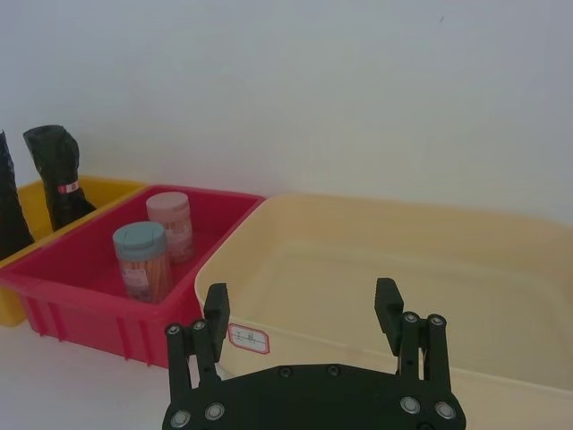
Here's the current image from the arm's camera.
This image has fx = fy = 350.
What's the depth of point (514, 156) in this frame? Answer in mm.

Depth: 381 millimetres.

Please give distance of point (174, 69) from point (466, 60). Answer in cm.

roughly 33.7 centimetres

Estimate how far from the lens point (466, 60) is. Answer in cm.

35.5 centimetres or so.

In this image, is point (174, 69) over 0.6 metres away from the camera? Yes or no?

no

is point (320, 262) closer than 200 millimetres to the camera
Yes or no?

no

